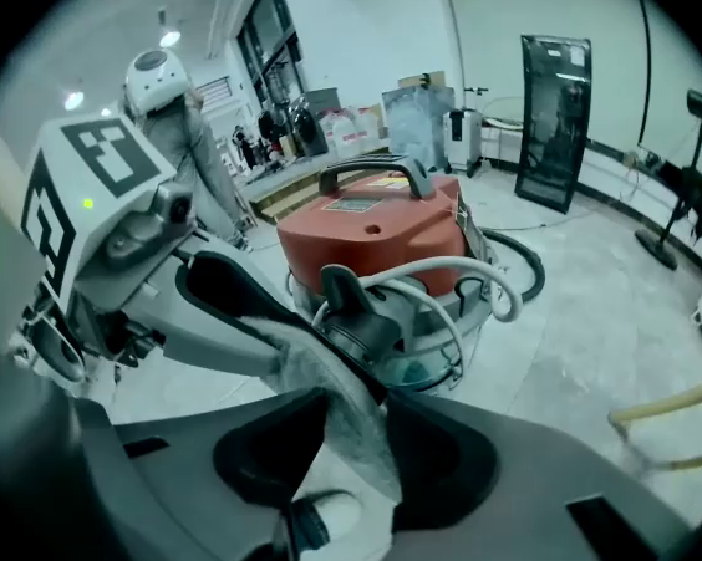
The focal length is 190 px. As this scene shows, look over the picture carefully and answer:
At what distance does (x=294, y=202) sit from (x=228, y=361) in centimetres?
171.4

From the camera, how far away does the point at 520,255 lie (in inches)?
25.47

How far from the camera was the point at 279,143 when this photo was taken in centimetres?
454.9

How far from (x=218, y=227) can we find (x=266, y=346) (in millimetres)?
1569

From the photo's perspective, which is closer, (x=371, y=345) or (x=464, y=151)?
(x=371, y=345)

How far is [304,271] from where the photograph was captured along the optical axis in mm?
189

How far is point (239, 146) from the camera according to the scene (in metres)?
5.043

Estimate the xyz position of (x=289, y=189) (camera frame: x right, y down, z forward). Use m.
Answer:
(-0.617, -0.920, 1.768)

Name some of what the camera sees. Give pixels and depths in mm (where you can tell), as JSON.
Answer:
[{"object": "black inlet", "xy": [355, 310], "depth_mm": 143}, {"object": "white hose", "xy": [454, 263]}]

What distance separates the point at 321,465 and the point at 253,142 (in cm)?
772.3

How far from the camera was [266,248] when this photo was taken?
1277mm

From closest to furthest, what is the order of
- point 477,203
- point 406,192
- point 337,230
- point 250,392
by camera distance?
1. point 337,230
2. point 406,192
3. point 250,392
4. point 477,203

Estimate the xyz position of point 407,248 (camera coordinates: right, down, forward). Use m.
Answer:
(0.044, -0.026, 0.142)

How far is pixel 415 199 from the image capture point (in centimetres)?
17.3

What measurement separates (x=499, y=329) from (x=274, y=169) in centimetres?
294.7

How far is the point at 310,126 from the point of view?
2.306 m

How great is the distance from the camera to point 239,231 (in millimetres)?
1439

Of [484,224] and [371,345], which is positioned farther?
[484,224]
